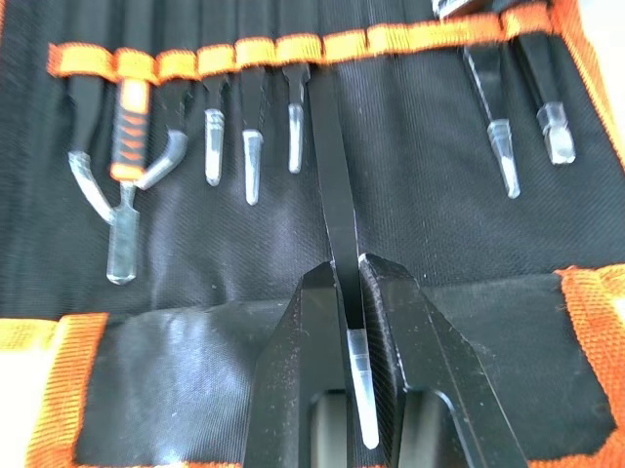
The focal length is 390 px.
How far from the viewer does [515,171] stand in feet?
0.408

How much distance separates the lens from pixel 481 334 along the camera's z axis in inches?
4.31

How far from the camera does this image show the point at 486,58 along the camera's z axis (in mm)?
134

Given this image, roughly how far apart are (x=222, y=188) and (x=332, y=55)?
6.3 cm

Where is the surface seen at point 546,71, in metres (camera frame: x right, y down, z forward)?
(0.080, -0.055, 0.129)

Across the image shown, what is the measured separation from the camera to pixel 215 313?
11.5 cm

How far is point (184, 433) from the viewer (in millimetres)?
105

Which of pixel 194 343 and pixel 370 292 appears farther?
pixel 194 343

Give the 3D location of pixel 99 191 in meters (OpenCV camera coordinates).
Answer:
(-0.072, -0.014, 0.129)

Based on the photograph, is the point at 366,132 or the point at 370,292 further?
the point at 366,132

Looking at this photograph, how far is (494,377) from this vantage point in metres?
0.105

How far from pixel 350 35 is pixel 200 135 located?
0.066 m

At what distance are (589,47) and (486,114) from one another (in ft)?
0.140

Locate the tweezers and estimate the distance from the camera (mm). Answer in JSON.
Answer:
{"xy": [332, 196], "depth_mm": 102}

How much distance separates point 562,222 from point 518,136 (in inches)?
1.27

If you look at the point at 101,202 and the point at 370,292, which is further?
the point at 101,202

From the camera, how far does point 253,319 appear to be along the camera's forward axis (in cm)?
11.3

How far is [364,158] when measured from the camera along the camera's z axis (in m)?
0.127
